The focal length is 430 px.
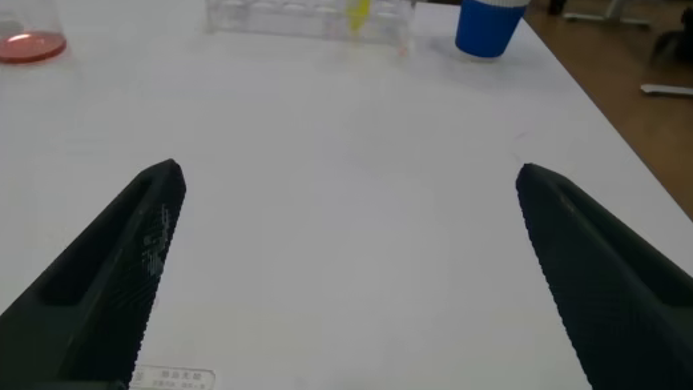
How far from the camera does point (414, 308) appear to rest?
0.264 m

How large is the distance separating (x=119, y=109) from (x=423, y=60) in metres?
0.330

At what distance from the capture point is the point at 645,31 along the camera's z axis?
109.09 inches

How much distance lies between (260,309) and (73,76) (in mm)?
321

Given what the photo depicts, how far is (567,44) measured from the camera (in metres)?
2.486

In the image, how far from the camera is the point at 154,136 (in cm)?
35.2

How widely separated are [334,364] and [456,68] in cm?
37.8

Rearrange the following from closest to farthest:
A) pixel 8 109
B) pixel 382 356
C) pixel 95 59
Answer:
pixel 382 356 < pixel 8 109 < pixel 95 59

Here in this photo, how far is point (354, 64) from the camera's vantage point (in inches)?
18.89

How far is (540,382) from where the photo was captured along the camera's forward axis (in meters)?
0.240

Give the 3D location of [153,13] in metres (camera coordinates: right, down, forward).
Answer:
(-0.241, -0.226, 0.522)

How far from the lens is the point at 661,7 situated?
10.304 feet

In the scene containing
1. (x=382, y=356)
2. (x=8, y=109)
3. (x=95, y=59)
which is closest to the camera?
(x=382, y=356)

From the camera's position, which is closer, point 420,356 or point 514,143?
point 420,356

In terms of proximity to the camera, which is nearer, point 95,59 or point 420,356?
point 420,356

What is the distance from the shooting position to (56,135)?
13.32 inches

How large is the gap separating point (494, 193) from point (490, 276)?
8.4 cm

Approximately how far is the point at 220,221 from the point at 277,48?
268 mm

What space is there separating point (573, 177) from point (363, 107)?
0.194 meters

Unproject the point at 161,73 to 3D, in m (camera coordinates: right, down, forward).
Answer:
(-0.186, -0.122, 0.423)

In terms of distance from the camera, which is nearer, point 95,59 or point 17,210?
point 17,210

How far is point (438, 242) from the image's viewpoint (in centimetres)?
30.5

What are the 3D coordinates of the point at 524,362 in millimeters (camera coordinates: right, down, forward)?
(100, 94, 247)
